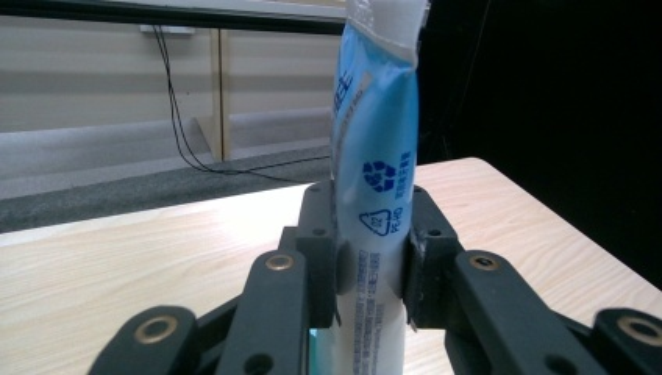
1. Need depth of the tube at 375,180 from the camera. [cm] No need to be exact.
about 7 cm
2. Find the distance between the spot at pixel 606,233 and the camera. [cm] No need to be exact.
about 105 cm
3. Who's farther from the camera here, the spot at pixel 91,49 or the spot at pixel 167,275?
the spot at pixel 91,49
